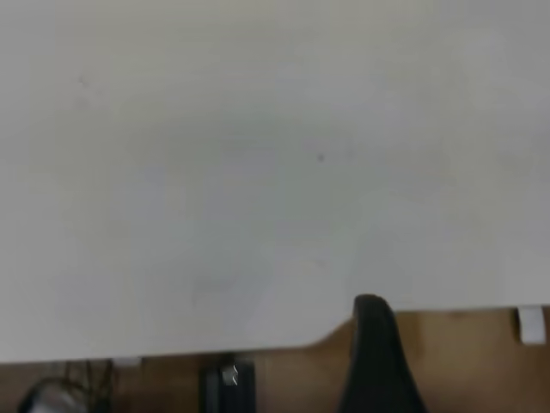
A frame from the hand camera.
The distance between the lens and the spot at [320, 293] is 43 cm.
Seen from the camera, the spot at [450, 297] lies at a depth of 44 cm.
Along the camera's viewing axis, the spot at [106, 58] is 46 cm out.
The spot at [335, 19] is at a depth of 49 cm.
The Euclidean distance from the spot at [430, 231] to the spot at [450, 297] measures 6 cm.
